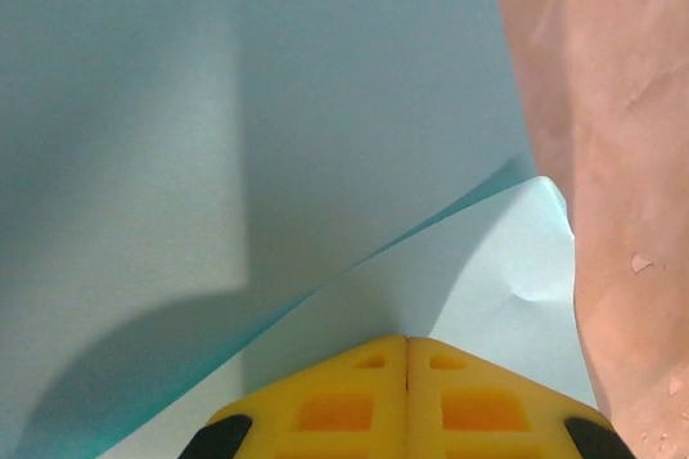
Input: I'm teleoperating. How do I nudge the gripper in its own frame to get to the paper located at (481, 283)?
Output: Right 0.6 inches, up 0.3 inches, forward 0.6 inches.
Input: how much further forward from the jaw tips to the small pale fleck located at (640, 264)
Output: ~1.9 inches.
Input: What lateral offset separates the small pale fleck located at (640, 264) from the gripper's fingertips?
Output: Right 2.6 inches.
